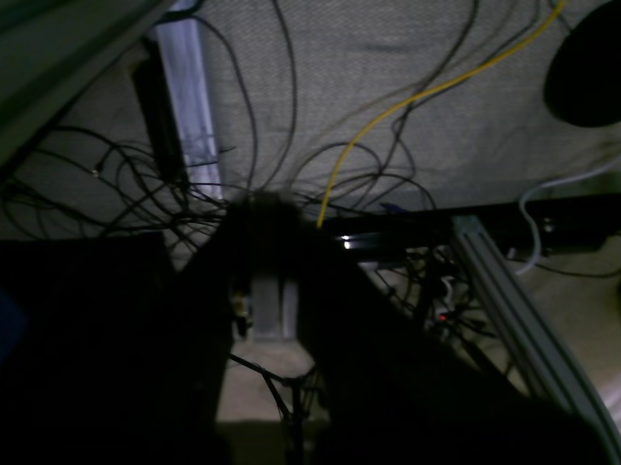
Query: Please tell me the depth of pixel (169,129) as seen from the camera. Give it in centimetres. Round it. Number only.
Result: 57
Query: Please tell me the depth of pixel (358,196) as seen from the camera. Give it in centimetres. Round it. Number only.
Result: 75
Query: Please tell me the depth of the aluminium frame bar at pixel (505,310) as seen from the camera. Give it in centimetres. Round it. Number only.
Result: 60
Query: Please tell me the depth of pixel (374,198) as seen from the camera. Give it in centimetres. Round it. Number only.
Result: 75
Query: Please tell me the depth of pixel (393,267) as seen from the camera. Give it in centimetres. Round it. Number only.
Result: 80
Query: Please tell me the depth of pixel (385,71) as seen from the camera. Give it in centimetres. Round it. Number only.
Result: 58
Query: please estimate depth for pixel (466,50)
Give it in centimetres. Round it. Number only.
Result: 58
